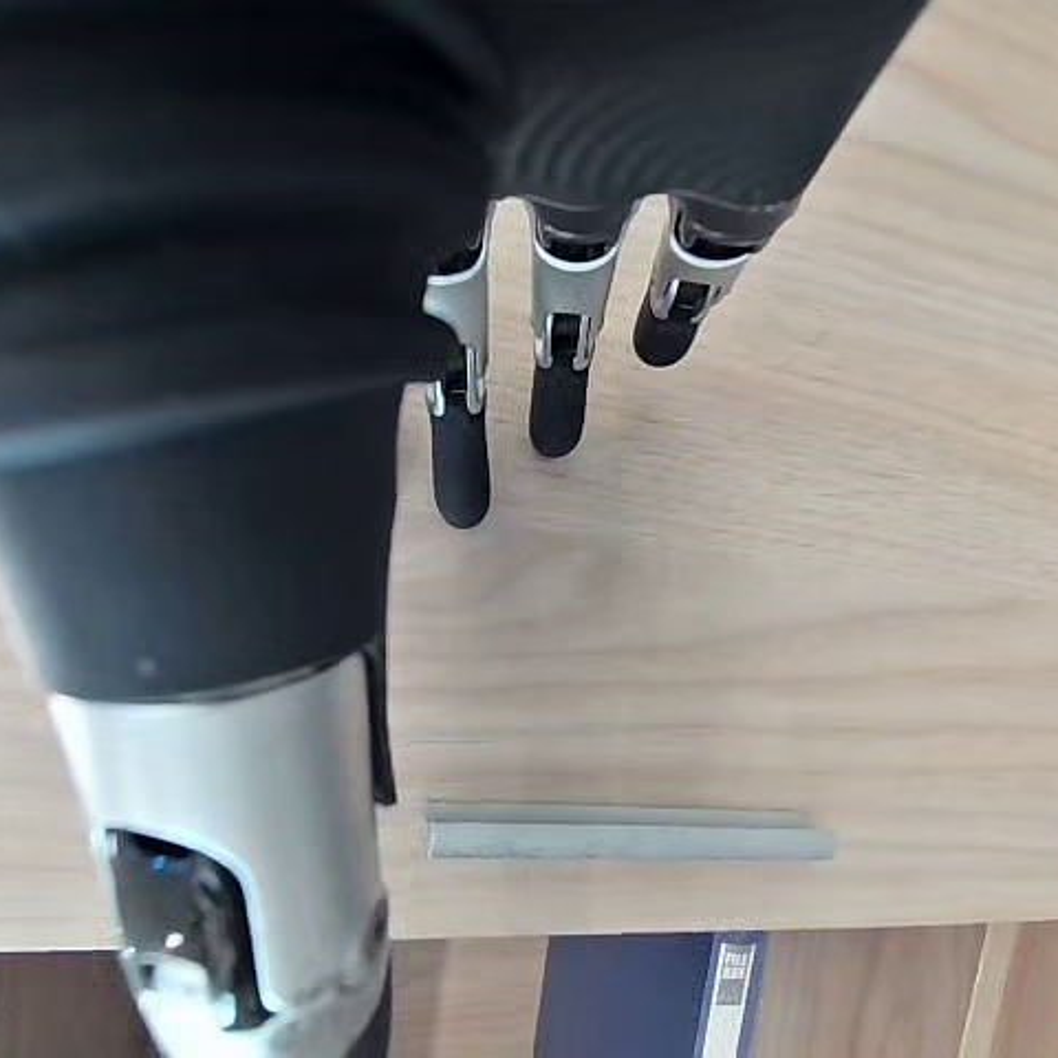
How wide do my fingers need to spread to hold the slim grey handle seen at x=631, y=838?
1.5 cm
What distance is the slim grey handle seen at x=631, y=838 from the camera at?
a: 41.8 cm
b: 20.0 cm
b
